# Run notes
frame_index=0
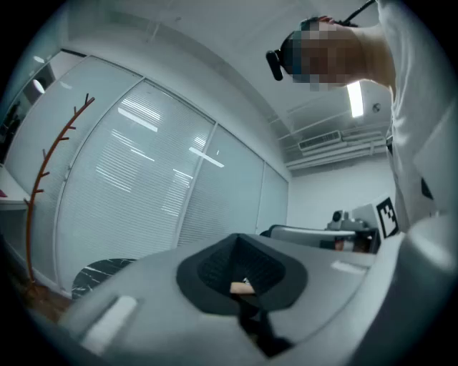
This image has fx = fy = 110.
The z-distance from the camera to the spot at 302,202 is 7.4 feet.
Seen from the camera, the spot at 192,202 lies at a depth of 3.5 feet.
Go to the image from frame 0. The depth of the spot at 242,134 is 5.6 feet.
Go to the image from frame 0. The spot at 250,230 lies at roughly 5.0 feet from the camera.
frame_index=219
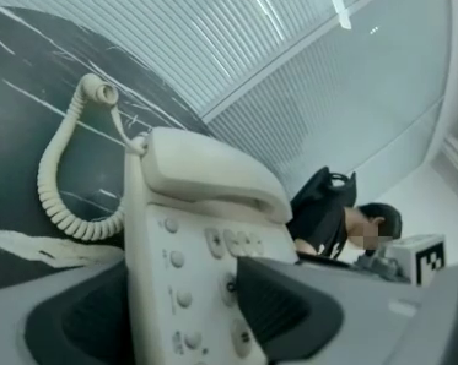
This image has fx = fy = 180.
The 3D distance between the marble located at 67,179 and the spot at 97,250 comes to 0.2 feet.
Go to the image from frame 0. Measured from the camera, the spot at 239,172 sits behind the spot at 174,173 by 1.8 feet.
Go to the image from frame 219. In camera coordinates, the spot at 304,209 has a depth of 2.8 feet.
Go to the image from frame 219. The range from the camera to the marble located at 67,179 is 0.4 feet.
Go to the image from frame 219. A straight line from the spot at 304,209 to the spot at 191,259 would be 2.8 feet long.
